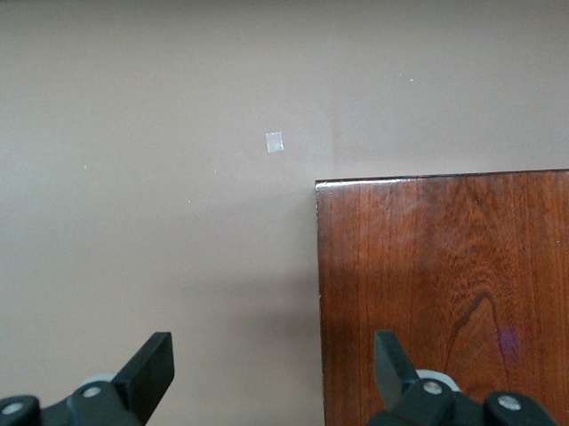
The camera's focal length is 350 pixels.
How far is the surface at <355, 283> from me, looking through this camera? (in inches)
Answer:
12.9 in.
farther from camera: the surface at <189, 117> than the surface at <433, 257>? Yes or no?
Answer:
Yes.
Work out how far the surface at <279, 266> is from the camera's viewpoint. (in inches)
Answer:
21.5 in.
